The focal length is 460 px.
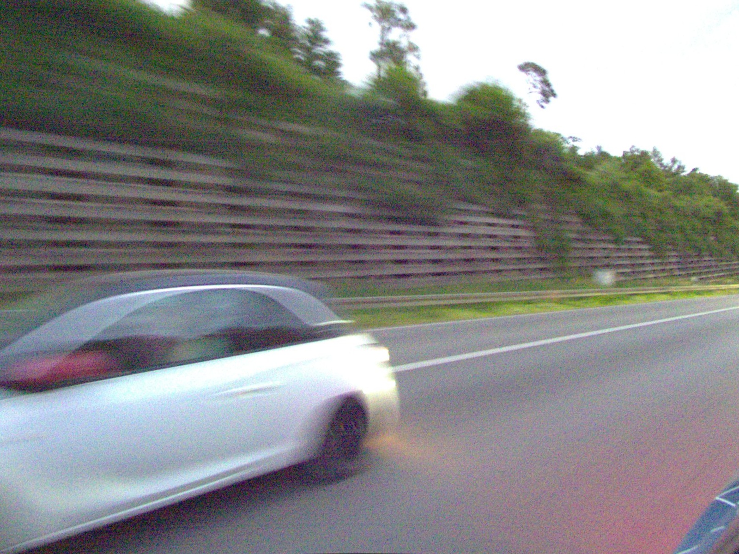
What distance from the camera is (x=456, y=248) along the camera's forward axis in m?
22.2

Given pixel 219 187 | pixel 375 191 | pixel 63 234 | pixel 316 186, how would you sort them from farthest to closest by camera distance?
1. pixel 375 191
2. pixel 316 186
3. pixel 219 187
4. pixel 63 234

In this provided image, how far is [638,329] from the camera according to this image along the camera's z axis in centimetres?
1217

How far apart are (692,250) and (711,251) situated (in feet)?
26.3

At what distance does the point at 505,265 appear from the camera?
2443cm

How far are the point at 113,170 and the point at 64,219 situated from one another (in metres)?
1.78

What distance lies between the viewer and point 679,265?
144 feet

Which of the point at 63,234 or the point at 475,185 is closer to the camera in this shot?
the point at 63,234

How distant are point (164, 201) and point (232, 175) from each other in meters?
2.30

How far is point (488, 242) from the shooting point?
23.8m

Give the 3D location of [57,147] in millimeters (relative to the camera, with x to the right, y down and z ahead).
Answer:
(-8191, -3276, 11851)

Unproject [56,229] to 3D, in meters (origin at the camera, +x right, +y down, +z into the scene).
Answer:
(-7.89, -1.16, 11.39)

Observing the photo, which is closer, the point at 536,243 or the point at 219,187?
the point at 219,187

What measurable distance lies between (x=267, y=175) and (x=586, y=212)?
25.0 m

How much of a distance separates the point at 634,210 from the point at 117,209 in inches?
1513

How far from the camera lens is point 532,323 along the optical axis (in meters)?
13.3

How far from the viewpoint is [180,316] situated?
283 centimetres

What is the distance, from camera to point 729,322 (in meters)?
14.3

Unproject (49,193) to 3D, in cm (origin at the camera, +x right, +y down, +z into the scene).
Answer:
(-823, -206, 1164)

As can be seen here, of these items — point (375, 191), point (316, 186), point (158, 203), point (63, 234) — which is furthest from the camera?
point (375, 191)

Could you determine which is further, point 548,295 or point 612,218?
point 612,218

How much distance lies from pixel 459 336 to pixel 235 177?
29.4 ft

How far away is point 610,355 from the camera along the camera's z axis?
825cm
